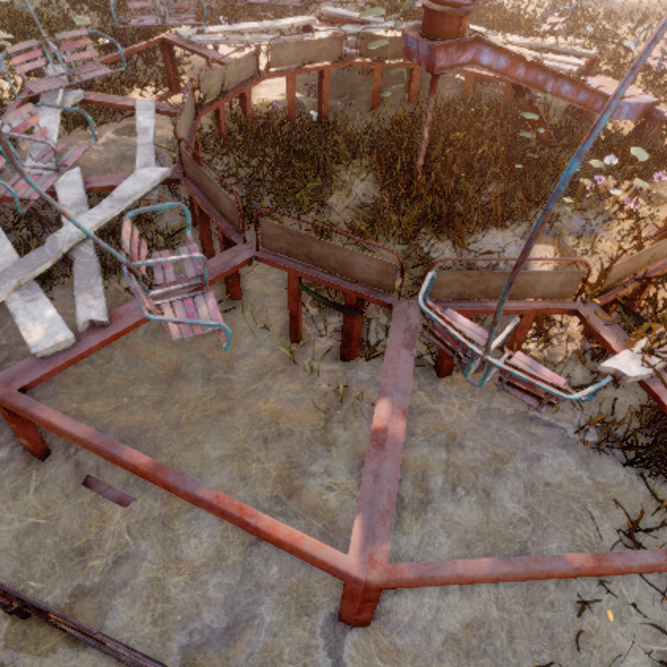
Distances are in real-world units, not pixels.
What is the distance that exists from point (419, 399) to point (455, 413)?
481mm

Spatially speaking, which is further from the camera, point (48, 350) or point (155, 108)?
point (155, 108)

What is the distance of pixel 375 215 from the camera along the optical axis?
7040 millimetres

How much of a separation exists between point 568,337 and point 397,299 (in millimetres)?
1875

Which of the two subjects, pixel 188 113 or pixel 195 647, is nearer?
pixel 195 647

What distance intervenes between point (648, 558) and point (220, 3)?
16107 mm

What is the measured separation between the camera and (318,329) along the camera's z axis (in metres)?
6.06

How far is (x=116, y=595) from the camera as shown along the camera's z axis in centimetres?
375

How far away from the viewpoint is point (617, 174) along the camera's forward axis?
28.1ft

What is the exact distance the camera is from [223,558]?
397 cm

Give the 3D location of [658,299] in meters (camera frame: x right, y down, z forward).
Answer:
(4.06, -0.41, 6.27)

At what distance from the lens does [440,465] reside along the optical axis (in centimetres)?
453

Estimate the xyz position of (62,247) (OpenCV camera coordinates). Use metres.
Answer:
(-2.60, -0.81, 5.01)

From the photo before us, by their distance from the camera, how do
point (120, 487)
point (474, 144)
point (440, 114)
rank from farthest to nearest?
point (440, 114) → point (474, 144) → point (120, 487)

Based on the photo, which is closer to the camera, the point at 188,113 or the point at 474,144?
the point at 188,113

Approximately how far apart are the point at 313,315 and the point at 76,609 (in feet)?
13.3

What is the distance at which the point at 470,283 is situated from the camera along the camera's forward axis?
15.6ft

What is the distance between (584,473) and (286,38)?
9.45 meters

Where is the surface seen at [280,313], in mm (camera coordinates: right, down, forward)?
(-674, -234, 6588)

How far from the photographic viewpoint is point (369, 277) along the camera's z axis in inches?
193

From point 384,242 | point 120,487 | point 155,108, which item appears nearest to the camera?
point 120,487

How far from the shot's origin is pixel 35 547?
3977 millimetres

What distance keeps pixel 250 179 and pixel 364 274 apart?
4.10 metres
